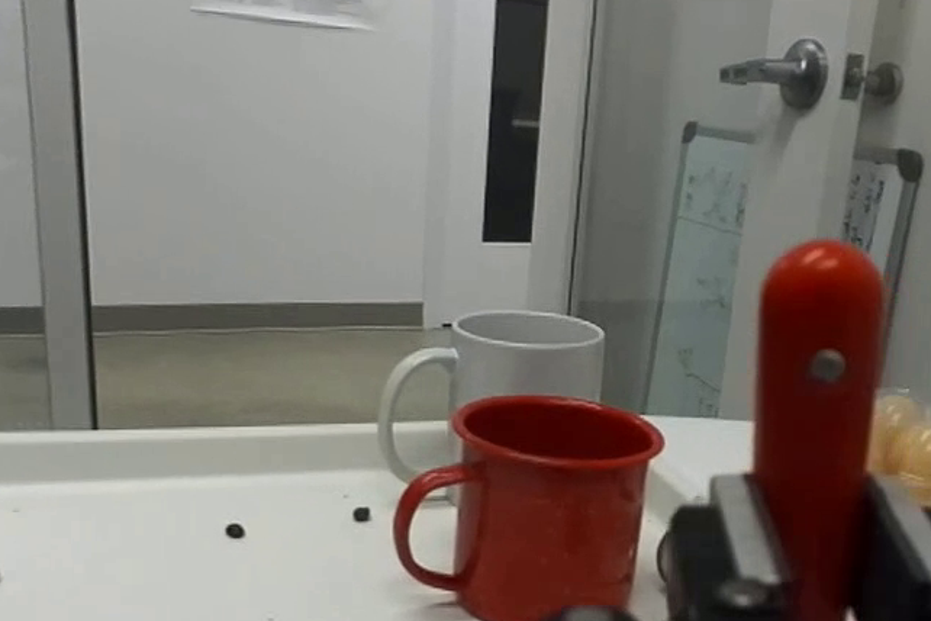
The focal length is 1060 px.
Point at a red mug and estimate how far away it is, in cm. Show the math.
Pixel: (545, 472)
Edges: (408, 484), (639, 535)
Size in the image = √((639 - 408)² + (535 - 484)²) = 237 px
Real size ≈ 9.6 cm
Distance from the camera = focal length × real size / size in the image = 1060 × 9.6 / 237 = 42.9 cm
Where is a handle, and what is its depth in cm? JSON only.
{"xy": [437, 356], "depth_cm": 53.4}
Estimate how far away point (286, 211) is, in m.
3.156
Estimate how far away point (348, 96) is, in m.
3.112
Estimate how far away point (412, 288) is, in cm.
338.3
